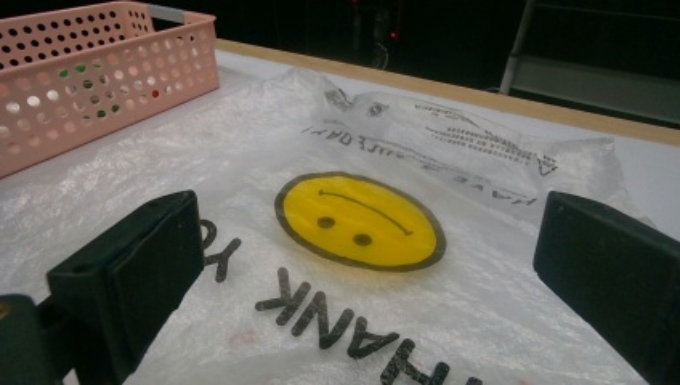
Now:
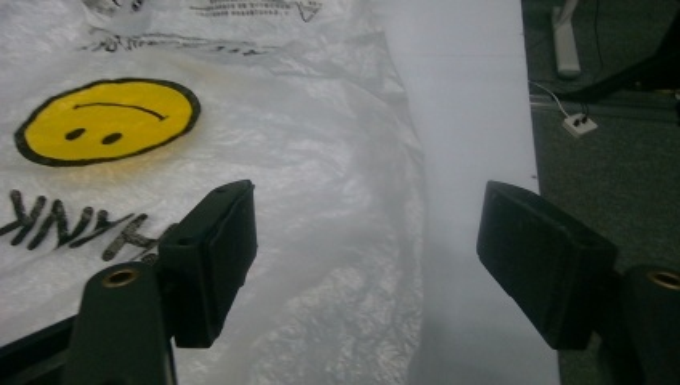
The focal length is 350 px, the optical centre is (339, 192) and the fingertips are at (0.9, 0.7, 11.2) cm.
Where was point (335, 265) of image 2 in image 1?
out of view
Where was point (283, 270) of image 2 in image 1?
out of view
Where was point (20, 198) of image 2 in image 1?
[287, 276]
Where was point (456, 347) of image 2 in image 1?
out of view
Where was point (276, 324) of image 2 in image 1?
out of view
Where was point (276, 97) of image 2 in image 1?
[525, 249]
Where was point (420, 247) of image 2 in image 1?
out of view
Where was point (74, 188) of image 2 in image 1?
[331, 282]
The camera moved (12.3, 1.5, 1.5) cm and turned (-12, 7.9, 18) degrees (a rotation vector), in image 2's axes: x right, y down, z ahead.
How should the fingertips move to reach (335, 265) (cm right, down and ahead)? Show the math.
Same point in image 1: out of view, so can't triangulate
Depth by eye ≈ 14.0 cm
Right of the camera = (x - centre x) * depth / focal length = (335 - 339) * 14.0 / 350 = -0.2 cm
Down from the camera = (y - centre y) * depth / focal length = (265 - 192) * 14.0 / 350 = 2.9 cm
Offset = (right, down, depth) - fingertips = (-0.2, 2.9, 14.0) - (0.9, 0.7, 11.2) = (-1.1, 2.2, 2.8) cm
Between the fingers? no
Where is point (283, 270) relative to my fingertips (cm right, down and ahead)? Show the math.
Same point in image 1: out of view, so can't triangulate
Depth by eye ≈ 14.3 cm
Right of the camera = (x - centre x) * depth / focal length = (283 - 339) * 14.3 / 350 = -2.3 cm
Down from the camera = (y - centre y) * depth / focal length = (270 - 192) * 14.3 / 350 = 3.2 cm
Offset = (right, down, depth) - fingertips = (-2.3, 3.2, 14.3) - (0.9, 0.7, 11.2) = (-3.2, 2.5, 3.1) cm
Between the fingers? no
